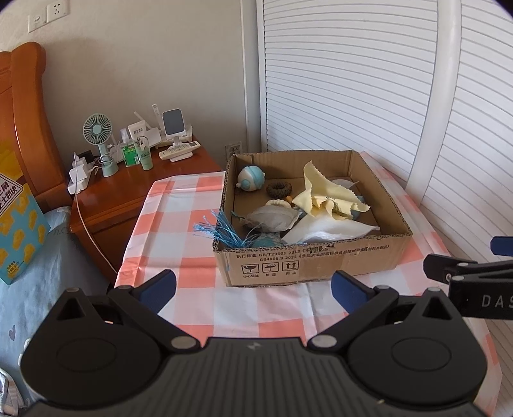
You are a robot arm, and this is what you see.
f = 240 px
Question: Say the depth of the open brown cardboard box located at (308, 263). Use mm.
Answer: About 282 millimeters from the camera.

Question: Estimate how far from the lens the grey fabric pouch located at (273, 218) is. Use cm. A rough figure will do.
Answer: I'd estimate 33 centimeters.

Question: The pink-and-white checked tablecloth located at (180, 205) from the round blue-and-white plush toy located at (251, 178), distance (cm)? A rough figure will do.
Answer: 15 centimeters

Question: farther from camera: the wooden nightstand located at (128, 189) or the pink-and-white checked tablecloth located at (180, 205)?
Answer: That would be the wooden nightstand.

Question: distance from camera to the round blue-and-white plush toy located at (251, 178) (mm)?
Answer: Maybe 425 millimeters.

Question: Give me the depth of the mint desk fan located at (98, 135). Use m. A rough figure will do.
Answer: The camera is 0.61 meters from the mint desk fan located at (98, 135).

